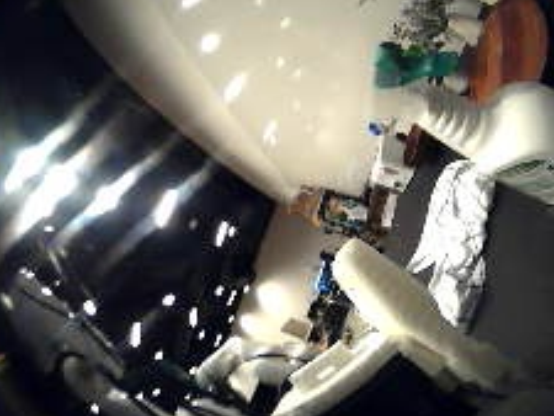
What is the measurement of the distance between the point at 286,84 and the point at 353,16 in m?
0.604

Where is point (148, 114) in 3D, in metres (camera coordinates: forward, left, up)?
(2.685, 2.268, 1.437)

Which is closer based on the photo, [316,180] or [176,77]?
[176,77]

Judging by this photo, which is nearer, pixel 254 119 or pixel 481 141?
pixel 481 141

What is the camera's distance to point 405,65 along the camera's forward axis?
7.8 cm

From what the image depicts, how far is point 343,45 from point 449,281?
90.7 centimetres

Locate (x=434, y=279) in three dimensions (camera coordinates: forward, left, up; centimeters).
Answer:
(31.7, -33.0, -17.8)

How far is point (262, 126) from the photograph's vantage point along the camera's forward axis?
163.1 cm

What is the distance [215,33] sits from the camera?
2.449 feet

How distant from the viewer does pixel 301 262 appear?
600.6 centimetres

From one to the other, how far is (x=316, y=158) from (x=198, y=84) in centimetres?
154.3

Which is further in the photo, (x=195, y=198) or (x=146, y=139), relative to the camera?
(x=195, y=198)

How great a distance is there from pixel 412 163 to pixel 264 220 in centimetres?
624.0

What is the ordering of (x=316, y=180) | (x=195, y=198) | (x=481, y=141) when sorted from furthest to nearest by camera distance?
(x=195, y=198)
(x=316, y=180)
(x=481, y=141)

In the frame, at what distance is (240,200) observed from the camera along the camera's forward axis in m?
5.357

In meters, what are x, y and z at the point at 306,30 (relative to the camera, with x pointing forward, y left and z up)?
(0.582, -0.090, 0.757)

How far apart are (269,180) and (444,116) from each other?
4295mm

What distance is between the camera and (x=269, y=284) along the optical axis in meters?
6.225

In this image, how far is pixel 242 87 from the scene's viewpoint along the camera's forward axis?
1.168 metres

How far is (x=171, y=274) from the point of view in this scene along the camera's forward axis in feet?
13.203

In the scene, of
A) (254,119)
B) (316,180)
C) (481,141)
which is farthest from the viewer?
(316,180)

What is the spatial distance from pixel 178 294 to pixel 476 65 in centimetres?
555.1

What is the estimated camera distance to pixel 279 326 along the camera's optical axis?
18.639ft
